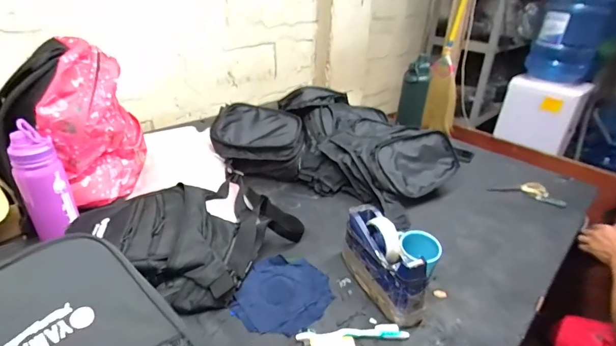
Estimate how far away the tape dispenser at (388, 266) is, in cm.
65.5
